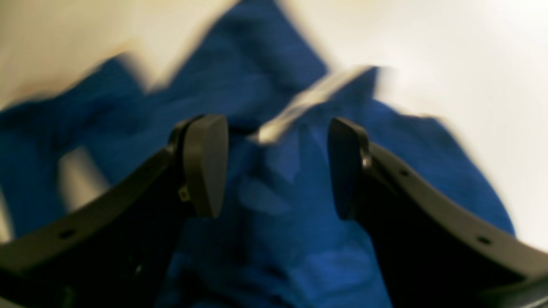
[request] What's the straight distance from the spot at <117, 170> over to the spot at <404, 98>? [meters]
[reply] It's about 0.248 meters.
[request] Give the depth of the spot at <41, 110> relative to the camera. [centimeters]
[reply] Its depth is about 20.3 centimeters.
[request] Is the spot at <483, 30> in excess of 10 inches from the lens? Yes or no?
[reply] No
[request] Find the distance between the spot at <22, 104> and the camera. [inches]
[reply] The spot at <22, 104> sits about 8.0 inches away.
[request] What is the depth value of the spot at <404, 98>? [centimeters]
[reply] 18.0 centimeters.
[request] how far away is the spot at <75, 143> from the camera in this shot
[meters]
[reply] The depth is 0.210 meters.
